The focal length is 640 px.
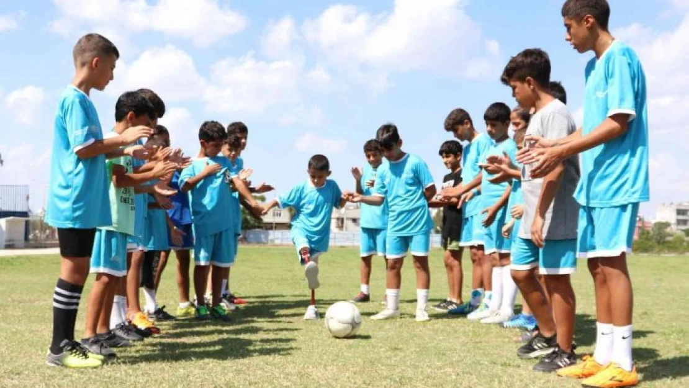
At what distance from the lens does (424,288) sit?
7445 millimetres

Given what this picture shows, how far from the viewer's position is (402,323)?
22.9 feet

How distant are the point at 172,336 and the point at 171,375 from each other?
6.68 ft

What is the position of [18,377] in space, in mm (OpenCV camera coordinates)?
(-2069, 1164, 4062)

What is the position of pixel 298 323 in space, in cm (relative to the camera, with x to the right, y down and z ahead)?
(-52, 145, 716)

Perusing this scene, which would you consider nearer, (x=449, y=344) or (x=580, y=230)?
(x=580, y=230)

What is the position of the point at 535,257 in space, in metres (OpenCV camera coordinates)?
(1.50, 0.50, 5.02)

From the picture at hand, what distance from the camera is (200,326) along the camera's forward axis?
6738 millimetres

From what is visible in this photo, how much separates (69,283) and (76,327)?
232 centimetres

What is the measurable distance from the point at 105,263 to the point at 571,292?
360 centimetres

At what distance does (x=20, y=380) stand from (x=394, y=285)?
430 centimetres

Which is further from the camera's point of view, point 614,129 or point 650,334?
point 650,334

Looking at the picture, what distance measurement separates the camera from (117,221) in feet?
17.1

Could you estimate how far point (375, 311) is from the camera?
848cm

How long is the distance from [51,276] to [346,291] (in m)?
8.15

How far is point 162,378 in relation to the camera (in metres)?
4.03

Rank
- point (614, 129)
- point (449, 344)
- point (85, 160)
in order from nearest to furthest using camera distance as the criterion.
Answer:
point (614, 129) → point (85, 160) → point (449, 344)

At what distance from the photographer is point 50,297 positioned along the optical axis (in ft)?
32.5

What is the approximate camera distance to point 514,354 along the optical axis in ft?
16.7

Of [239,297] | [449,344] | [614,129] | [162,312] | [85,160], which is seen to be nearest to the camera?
[614,129]

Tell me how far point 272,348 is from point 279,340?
18.8 inches

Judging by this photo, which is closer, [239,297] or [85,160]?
[85,160]

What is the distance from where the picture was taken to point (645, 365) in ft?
14.9
